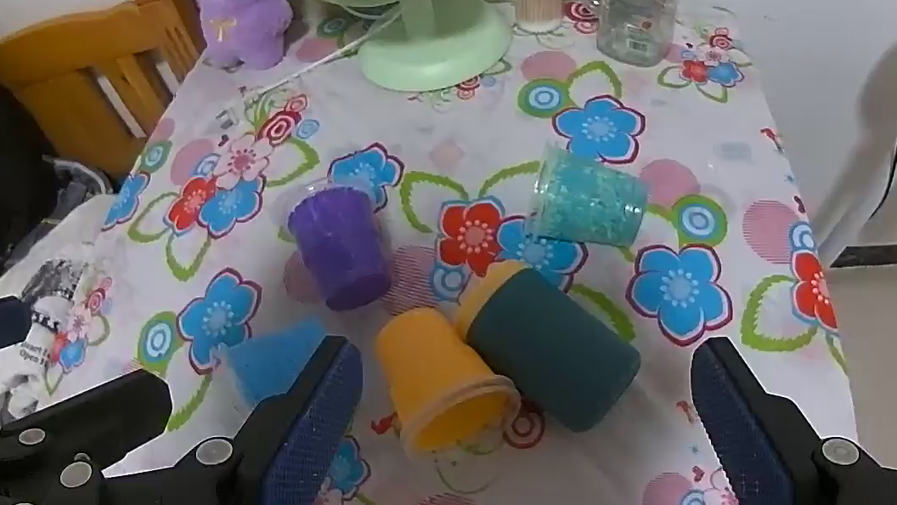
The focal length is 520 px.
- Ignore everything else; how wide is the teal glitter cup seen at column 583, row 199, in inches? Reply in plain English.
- The breadth of the teal glitter cup seen at column 583, row 199 is about 3.2 in.
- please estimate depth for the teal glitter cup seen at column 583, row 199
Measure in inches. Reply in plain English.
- The teal glitter cup seen at column 583, row 199 is at a depth of 14.3 in.
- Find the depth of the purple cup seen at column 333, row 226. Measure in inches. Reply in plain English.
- The camera is separated from the purple cup seen at column 333, row 226 by 14.0 in.
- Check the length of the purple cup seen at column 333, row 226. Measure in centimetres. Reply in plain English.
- In real life, the purple cup seen at column 333, row 226 is about 9.1 cm long.
